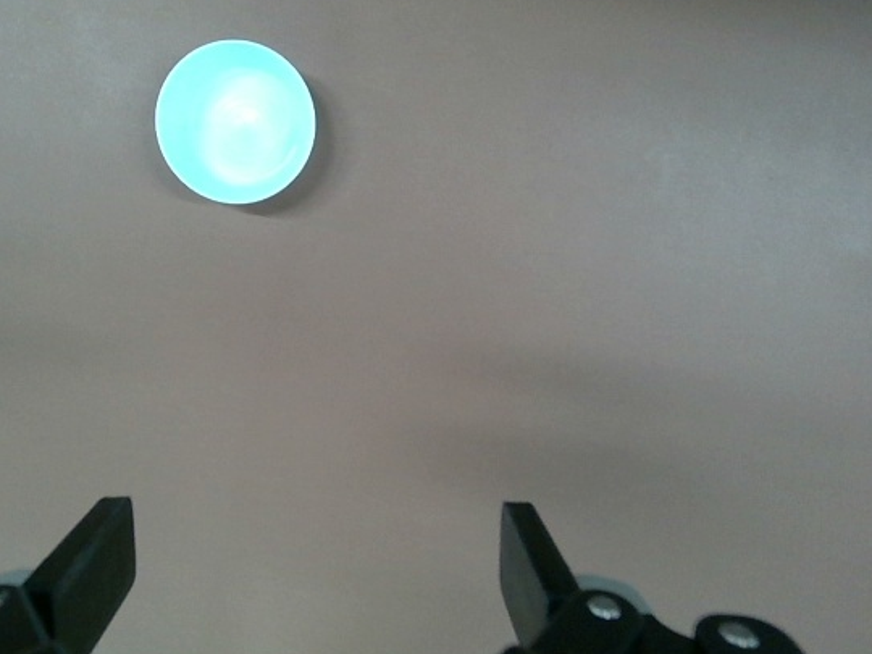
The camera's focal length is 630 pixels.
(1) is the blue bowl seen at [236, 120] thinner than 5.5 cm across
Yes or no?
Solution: no
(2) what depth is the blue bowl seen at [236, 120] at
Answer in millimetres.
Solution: 501
